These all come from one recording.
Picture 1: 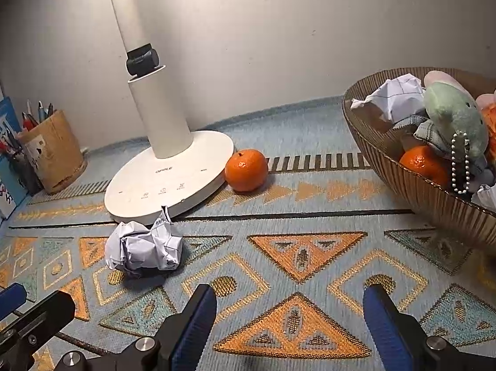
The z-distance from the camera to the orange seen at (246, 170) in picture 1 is 8.9 inches.
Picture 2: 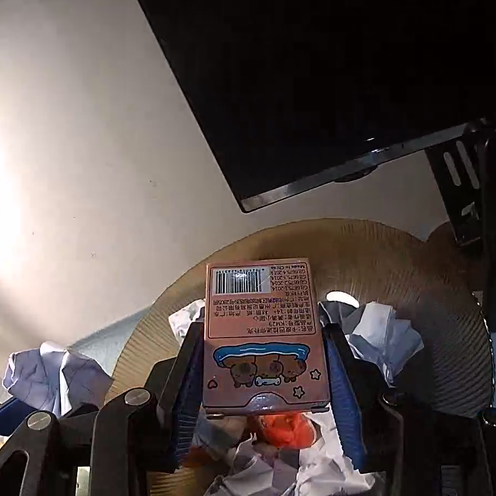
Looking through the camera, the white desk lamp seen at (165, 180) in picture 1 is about 9.8 inches away.
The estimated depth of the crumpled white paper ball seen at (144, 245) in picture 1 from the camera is 6.5 inches.
